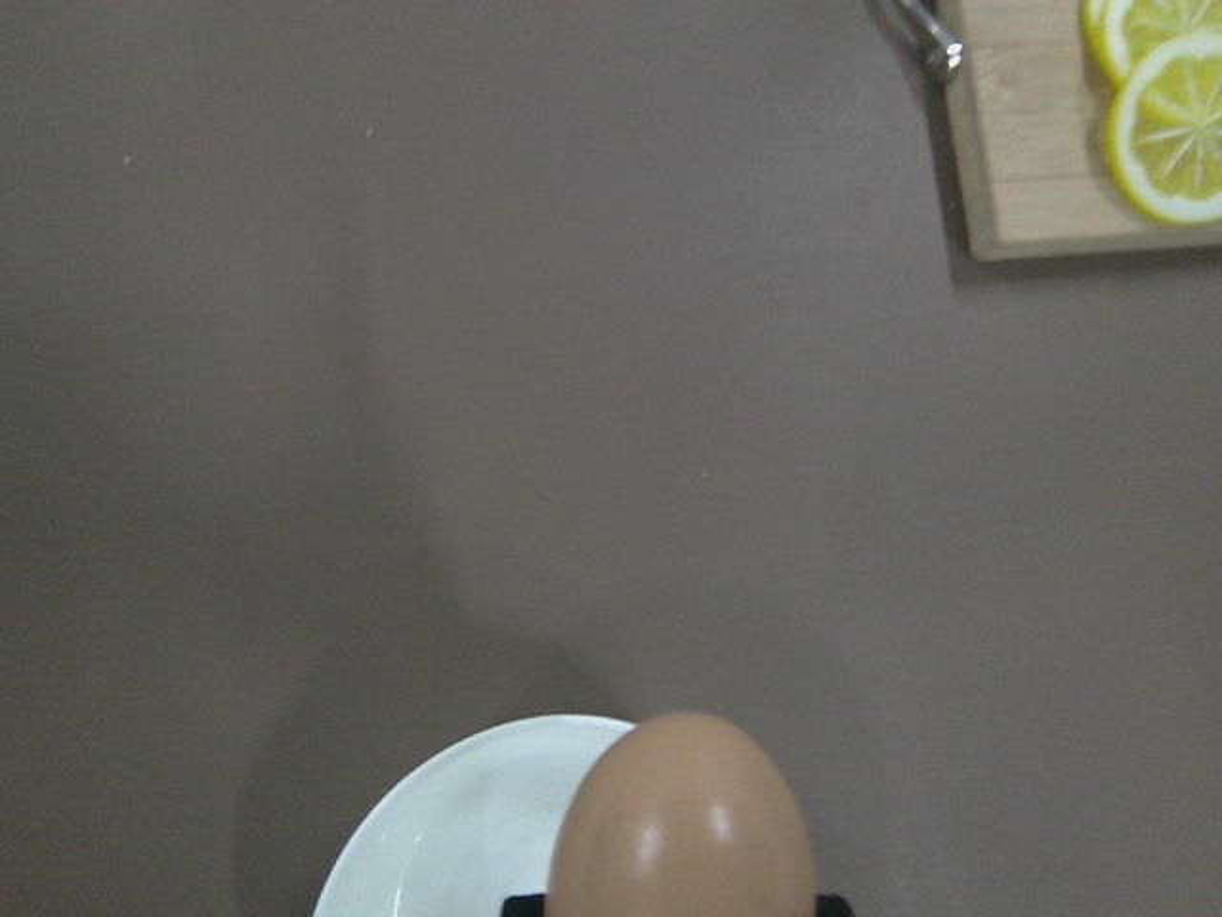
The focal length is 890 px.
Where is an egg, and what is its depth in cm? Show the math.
Pixel: (684, 822)
Endpoints: (566, 814), (800, 814)
Size in the image = 800 − 566 = 234 px
Real size ≈ 4.3 cm
Distance from the camera = focal length × real size / size in the image = 890 × 4.3 / 234 = 16.4 cm
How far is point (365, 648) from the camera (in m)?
0.260
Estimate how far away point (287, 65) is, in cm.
27.8
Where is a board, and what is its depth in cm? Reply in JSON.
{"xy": [1028, 100], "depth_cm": 29.0}
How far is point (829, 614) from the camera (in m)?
0.280
